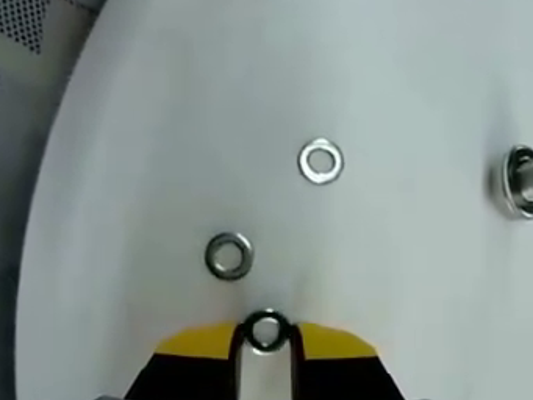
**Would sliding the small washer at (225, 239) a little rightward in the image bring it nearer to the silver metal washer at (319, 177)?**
yes

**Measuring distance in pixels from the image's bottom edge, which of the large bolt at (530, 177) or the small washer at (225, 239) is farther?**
the large bolt

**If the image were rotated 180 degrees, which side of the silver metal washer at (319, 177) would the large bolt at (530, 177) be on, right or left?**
left

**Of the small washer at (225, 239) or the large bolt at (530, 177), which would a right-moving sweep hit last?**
the large bolt

